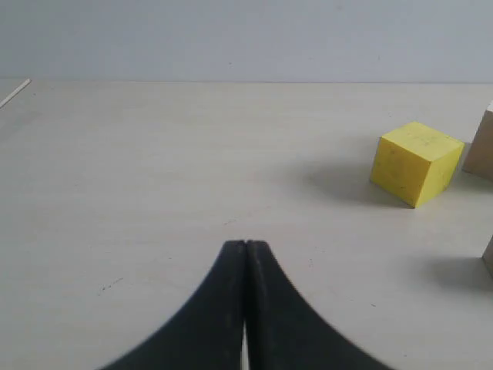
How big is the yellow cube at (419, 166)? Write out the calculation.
True size ≈ 8.5 cm
Edge pixels: (378, 147), (449, 180)
Size in the image = √((449 - 378)² + (180 - 147)²) = 78 px
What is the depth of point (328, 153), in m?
0.482
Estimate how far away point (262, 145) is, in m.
0.498
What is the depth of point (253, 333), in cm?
8.9
